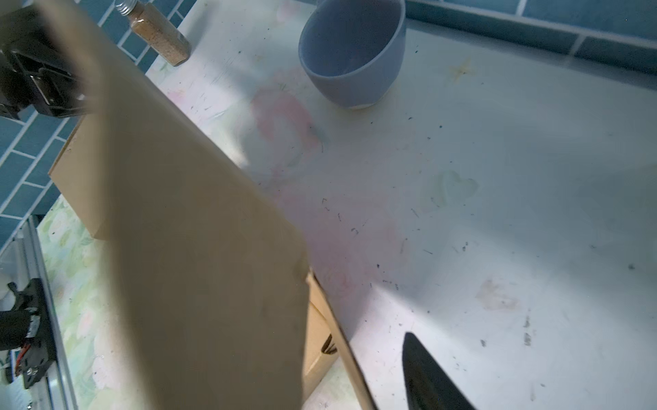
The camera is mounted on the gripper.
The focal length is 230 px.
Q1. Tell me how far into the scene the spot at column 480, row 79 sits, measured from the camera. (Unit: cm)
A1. roughly 26.1 centimetres

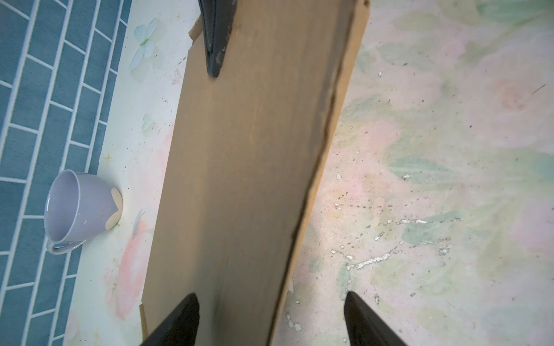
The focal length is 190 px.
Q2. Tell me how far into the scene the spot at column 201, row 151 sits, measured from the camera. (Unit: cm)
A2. roughly 13.1 centimetres

